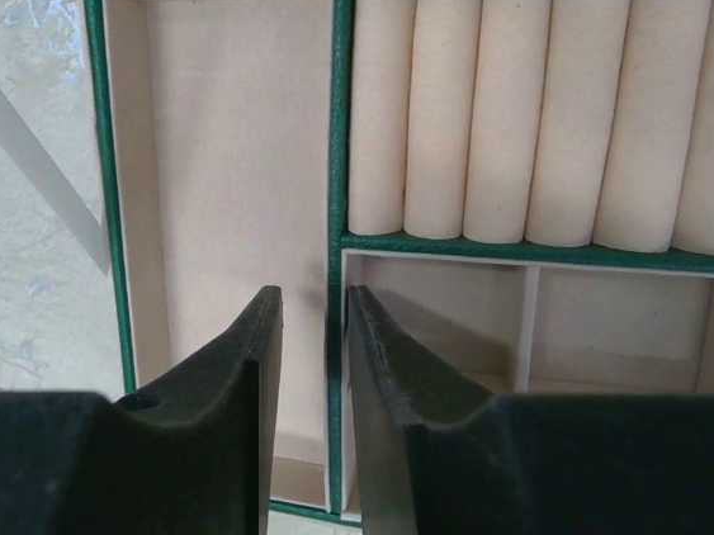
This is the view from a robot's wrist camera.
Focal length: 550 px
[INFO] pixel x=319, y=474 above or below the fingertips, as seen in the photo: below
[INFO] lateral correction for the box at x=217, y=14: left
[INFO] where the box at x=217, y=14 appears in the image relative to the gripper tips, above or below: above
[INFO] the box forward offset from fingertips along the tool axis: 0.059m
